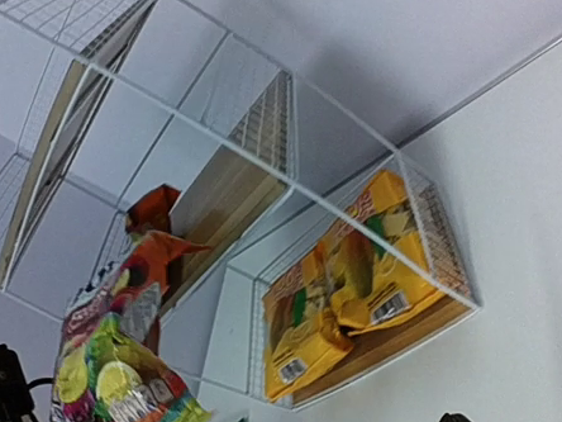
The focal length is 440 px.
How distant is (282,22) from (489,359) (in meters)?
0.479

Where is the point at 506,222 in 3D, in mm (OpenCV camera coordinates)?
(241, 11, 422)

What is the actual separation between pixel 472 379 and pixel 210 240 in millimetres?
278

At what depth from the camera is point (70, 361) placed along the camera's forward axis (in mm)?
202

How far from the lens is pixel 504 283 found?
390mm

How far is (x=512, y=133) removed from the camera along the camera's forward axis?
46.5 cm

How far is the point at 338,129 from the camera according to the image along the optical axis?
2.231 feet

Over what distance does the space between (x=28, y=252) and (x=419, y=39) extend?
77.5 centimetres

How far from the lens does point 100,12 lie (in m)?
0.557

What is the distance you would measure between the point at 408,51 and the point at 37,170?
0.483 m

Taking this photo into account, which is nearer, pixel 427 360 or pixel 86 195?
pixel 427 360

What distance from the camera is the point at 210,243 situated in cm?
36.5

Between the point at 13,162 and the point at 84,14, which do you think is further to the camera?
the point at 13,162

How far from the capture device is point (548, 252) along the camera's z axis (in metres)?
0.361

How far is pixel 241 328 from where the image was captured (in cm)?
80.4

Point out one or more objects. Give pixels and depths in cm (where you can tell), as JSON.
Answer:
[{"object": "held bag", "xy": [118, 390], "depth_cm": 17.7}, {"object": "shelf", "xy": [194, 137]}]

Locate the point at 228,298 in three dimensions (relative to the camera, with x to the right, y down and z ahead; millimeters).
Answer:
(-113, 188, 920)

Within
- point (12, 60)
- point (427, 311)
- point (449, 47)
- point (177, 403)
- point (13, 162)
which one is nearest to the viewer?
point (177, 403)
